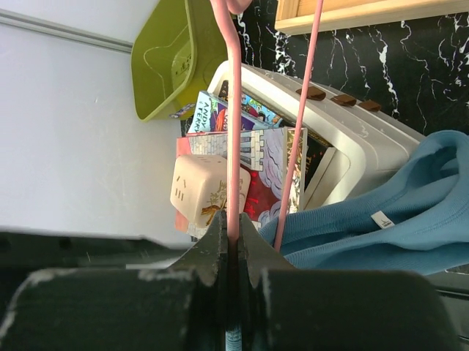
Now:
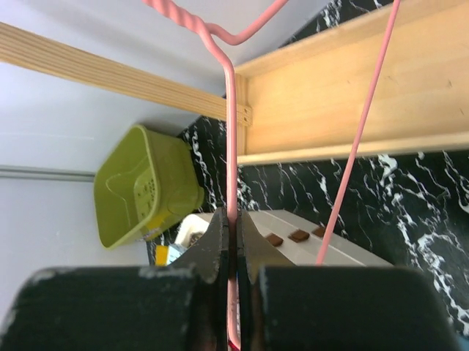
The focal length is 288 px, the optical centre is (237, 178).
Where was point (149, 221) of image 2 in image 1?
[183, 90]
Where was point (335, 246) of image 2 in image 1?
[382, 120]
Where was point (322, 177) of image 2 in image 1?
[385, 45]
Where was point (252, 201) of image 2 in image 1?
[295, 77]
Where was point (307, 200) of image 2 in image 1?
[359, 75]
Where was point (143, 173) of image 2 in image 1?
[181, 49]
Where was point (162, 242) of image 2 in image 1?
hidden
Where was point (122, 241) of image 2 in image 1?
[157, 112]
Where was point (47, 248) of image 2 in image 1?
[87, 113]
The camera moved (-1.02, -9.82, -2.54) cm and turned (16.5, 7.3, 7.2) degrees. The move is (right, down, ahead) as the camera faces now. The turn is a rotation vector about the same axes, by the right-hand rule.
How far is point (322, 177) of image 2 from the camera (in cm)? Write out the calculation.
Same point in image 1: (385, 45)
Lens distortion: small
Without the rotation = (385, 45) rotated by (-16.5, -7.3, -7.2) degrees = (320, 127)
Shift in y = 127 - 177 = -50 px
Pixels from centre = 127 - 178 = -51 px
Depth = (focal length · move down - pixels from centre · move ahead) / shift = (288 · (-9.82) - (-51) · (-2.54)) / (-50) = (-2828.16 - 129.54) / (-50) = -2957.7 / (-50) = 59.2 cm
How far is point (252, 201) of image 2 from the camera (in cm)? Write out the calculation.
Same point in image 1: (295, 77)
Lens distortion: small
Without the rotation = (295, 77) rotated by (-16.5, -7.3, -7.2) degrees = (248, 161)
Shift in y = 161 - 201 = -40 px
Pixels from centre = 161 - 178 = -17 px
Depth = (focal length · move down - pixels from centre · move ahead) / shift = (288 · (-9.82) - (-17) · (-2.54)) / (-40) = (-2828.16 - 43.18) / (-40) = -2871.34 / (-40) = 71.8 cm
